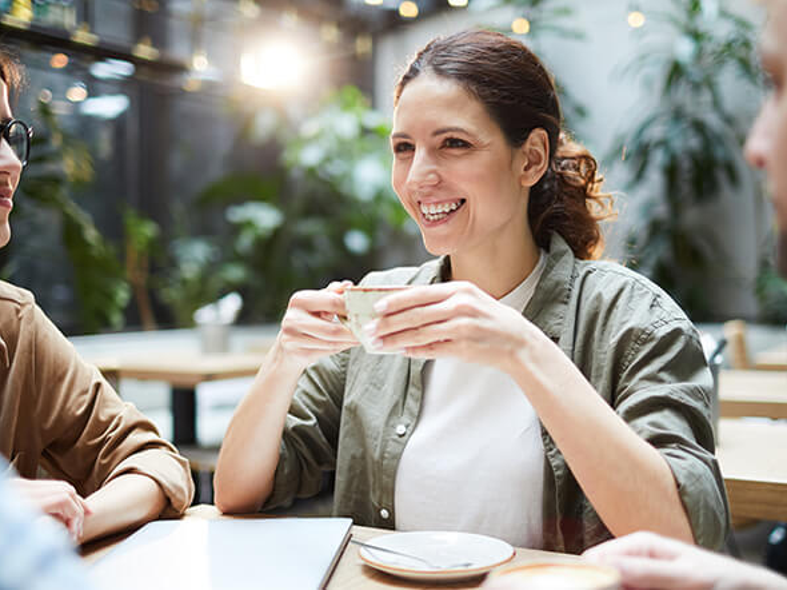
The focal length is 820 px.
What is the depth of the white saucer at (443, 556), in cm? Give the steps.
Edge pixels: (358, 555), (514, 555)
Real span ≈ 20.4 cm
Span in the image = 514 − 358 = 156 px
Depth = focal length × real span / span in the image = 820 × 20.4 / 156 = 107.2 cm
